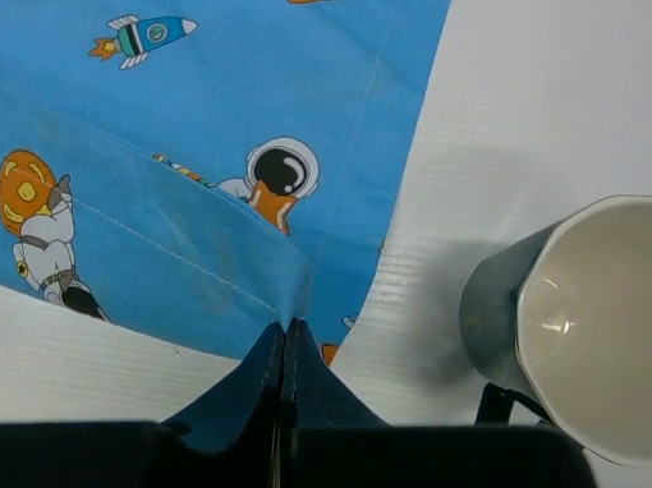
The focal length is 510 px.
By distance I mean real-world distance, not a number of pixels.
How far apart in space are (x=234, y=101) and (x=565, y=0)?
193 millimetres

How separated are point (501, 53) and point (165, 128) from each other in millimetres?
189

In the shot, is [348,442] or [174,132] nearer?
[348,442]

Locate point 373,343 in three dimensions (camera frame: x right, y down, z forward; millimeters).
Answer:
(25, 52, 264)

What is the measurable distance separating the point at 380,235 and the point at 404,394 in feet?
0.28

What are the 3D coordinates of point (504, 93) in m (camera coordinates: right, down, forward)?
(0.097, -0.082, 0.283)

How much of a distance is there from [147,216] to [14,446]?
16.2 centimetres

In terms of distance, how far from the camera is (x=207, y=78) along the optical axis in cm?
28.0

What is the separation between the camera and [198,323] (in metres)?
0.18

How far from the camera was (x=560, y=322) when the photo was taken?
0.880 feet

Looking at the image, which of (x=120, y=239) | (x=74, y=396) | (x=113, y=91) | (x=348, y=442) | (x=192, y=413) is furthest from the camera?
(x=113, y=91)

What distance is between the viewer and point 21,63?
0.915ft

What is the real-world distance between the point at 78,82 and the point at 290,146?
0.12 meters

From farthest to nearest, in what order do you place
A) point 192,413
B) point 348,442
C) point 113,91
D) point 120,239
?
1. point 113,91
2. point 120,239
3. point 192,413
4. point 348,442

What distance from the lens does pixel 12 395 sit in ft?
0.84

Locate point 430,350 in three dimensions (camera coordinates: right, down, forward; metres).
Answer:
(0.054, 0.056, 0.264)

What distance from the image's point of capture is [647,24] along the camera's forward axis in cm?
29.0

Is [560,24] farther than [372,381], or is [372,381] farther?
[560,24]

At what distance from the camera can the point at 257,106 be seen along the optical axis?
0.913ft

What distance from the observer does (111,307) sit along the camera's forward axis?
0.628 feet

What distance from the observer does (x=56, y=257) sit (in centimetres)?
19.7

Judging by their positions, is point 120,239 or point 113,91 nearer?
point 120,239

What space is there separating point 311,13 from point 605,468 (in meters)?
0.29
